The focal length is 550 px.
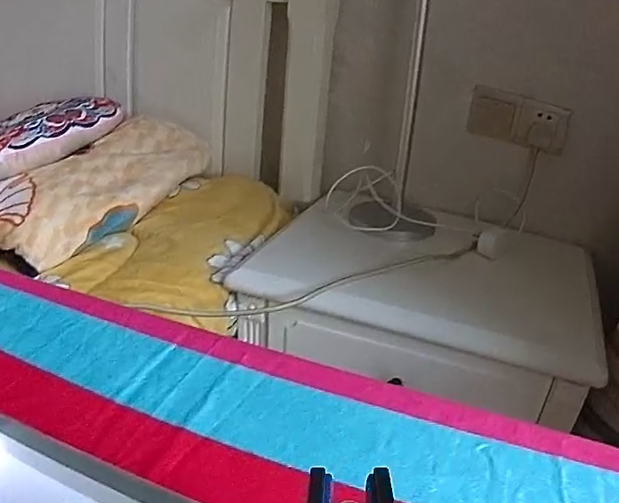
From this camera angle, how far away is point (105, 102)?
102.4 centimetres

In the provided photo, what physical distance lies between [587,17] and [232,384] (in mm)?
840

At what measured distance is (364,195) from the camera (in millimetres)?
1000

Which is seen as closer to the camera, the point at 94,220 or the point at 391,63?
the point at 94,220

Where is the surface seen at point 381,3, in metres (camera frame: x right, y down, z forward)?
(0.121, -0.452, 0.911)

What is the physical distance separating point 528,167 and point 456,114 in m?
0.159

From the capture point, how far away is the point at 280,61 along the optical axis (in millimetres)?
1007

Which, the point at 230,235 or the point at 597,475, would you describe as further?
the point at 230,235

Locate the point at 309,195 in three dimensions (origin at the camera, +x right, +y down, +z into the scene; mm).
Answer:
(-1, -108, 1062)

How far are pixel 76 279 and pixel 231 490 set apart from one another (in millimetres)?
611

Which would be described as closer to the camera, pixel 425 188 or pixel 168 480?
pixel 168 480

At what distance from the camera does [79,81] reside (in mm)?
1169

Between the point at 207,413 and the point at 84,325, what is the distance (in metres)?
0.135

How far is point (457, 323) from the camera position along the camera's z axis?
672mm

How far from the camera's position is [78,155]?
0.931 meters

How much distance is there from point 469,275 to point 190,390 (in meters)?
0.559

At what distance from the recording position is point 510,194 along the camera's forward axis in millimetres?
951

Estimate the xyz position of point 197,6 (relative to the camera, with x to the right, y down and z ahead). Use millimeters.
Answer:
(-221, -492, 999)

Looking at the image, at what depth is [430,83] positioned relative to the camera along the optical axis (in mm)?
936

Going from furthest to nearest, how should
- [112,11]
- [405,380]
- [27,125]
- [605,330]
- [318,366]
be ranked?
[112,11]
[27,125]
[605,330]
[405,380]
[318,366]

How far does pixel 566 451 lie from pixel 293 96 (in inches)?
32.86

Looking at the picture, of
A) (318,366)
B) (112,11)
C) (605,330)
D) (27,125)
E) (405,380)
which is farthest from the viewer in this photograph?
(112,11)

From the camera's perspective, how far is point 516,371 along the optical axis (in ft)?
2.094
